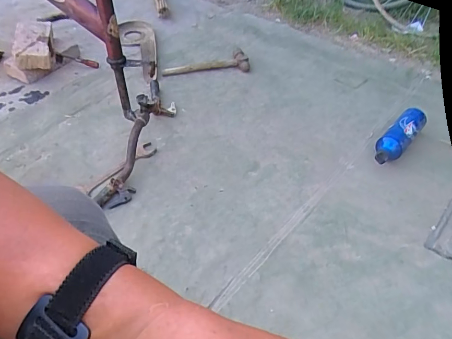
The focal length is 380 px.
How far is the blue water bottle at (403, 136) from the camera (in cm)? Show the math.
Edge pixels: (422, 110), (376, 161)
Physical span ~ 17.9 cm
Span in pixels = sqrt((422 - 376)**2 + (161 - 110)**2) = 69 px
Distance = focal length * physical span / span in pixels = 380 * 17.9 / 69 = 98.6 cm
